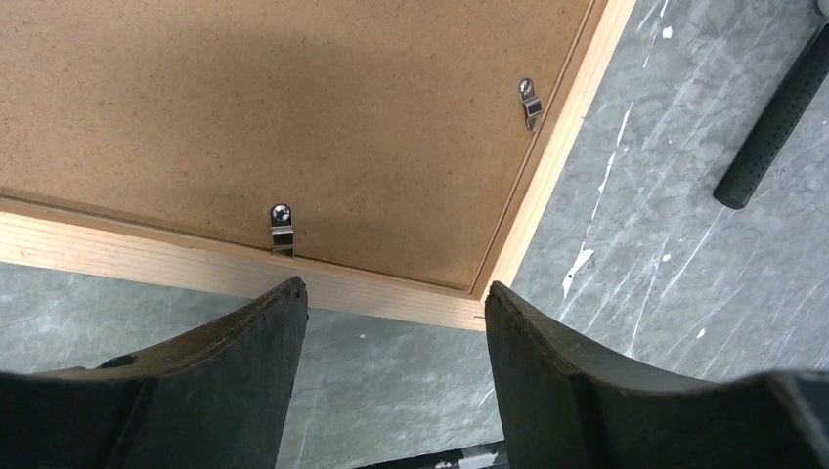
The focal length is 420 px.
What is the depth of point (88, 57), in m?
0.12
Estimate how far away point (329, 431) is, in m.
0.21
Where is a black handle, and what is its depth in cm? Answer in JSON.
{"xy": [796, 92], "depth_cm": 26.3}
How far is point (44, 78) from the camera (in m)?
0.11
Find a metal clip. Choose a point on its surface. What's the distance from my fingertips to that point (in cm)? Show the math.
Where the fingertips would meet: at (395, 286), depth: about 14.9 cm
Metal clip: at (531, 102), depth: about 18.2 cm
Ahead = object depth - fingertip depth = 18.2 - 14.9 = 3.3 cm
Right of the fingertips: about 5.7 cm
Down from the fingertips: about -7.6 cm
Distance = sqrt(ahead^2 + right^2 + down^2) = sqrt(3.3^2 + 5.7^2 + (-7.6)^2) = 10.1 cm
